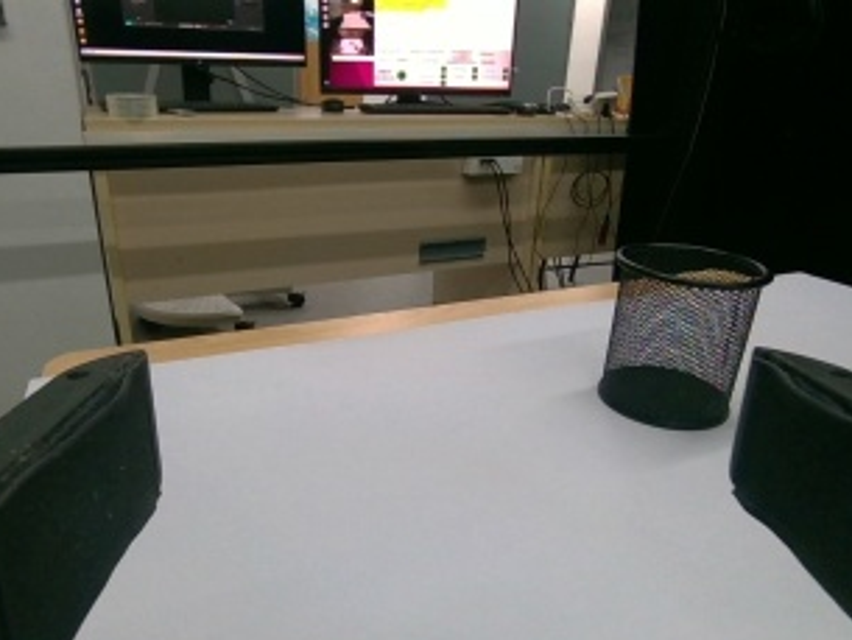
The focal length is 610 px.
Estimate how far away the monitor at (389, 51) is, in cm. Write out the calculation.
Real size ≈ 60.6 cm
Endpoints: (319, 51), (512, 51)
Size in the image = 512 - 319 = 193 px
Depth = focal length * real size / size in the image = 610 * 60.6 / 193 = 191.5 cm
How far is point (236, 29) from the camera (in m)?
1.676
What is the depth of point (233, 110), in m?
1.589
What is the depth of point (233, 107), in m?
1.609
